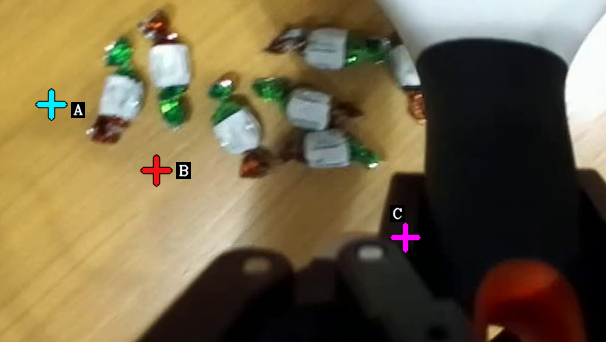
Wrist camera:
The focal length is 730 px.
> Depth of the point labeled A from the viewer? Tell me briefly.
41.2 centimeters or so.
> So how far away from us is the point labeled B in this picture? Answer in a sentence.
The point labeled B sits about 40.9 centimeters away.
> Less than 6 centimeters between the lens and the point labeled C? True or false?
False
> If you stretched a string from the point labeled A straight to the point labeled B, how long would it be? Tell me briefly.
About 6.8 centimeters.
